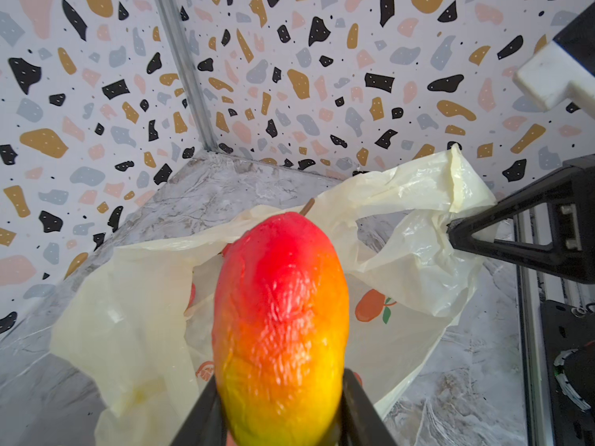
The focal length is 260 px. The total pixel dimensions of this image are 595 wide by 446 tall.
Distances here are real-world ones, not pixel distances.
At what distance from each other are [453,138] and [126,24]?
25.33 inches

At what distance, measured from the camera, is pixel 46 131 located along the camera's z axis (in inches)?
16.20

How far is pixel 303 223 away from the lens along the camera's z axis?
3.80 inches

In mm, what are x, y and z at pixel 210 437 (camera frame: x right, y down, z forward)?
(-24, 55, 69)

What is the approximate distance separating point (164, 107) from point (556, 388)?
801 millimetres

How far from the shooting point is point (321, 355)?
0.247 ft

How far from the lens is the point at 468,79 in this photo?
0.459m

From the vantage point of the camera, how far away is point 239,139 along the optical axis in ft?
2.364

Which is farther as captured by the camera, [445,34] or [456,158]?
[445,34]

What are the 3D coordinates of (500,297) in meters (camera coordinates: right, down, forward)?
(0.299, 0.104, 0.411)

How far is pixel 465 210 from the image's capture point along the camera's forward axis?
0.208 m

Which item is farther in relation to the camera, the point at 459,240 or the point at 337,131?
the point at 337,131

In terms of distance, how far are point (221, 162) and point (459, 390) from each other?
2.018 ft

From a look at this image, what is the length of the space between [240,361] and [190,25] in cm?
69.3

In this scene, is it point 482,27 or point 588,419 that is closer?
point 588,419

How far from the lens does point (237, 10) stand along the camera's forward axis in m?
0.522

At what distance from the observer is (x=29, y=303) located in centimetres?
43.1
